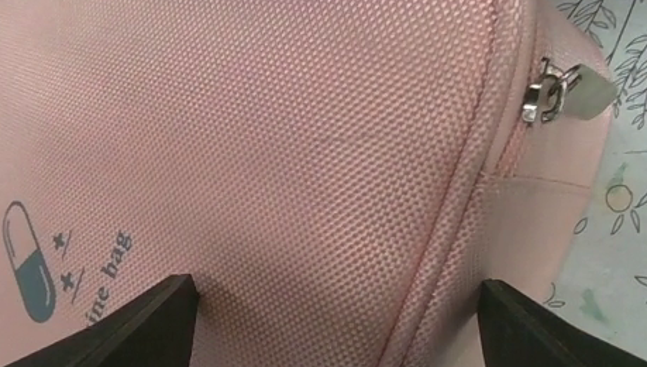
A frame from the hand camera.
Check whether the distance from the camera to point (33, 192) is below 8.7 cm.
nope
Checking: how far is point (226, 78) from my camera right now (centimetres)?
14.5 cm
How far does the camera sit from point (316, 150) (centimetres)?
13.0 cm
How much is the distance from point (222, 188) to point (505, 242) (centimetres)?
6.7 cm
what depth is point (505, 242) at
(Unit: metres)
0.136 m
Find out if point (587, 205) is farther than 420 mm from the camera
nope
